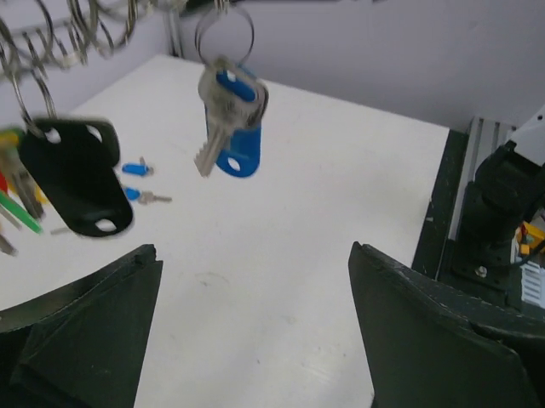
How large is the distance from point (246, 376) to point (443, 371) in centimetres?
36.9

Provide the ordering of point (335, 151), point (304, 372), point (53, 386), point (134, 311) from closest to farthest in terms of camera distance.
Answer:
point (53, 386)
point (134, 311)
point (304, 372)
point (335, 151)

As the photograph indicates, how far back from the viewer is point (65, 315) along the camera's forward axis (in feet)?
0.243

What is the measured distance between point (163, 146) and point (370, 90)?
465 millimetres

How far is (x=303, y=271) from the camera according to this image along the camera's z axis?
497mm

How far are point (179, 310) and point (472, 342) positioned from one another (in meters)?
0.431

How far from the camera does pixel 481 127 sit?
2.407 feet

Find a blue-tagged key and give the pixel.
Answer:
[230, 118]

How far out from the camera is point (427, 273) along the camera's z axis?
50.4 centimetres

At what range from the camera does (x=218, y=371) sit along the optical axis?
15.96 inches

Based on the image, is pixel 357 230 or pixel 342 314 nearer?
pixel 342 314

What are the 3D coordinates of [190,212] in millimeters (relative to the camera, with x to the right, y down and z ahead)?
(-126, 12, 563)

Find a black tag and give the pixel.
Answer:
(77, 176)

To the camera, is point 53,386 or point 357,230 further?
point 357,230

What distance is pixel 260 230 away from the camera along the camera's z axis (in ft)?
1.780

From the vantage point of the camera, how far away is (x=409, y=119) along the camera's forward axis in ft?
2.442

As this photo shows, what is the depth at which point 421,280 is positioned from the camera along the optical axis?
0.103m

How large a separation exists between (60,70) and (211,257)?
0.478 metres

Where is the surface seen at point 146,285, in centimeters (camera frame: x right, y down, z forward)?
(-4.3, 2.8, 12.4)
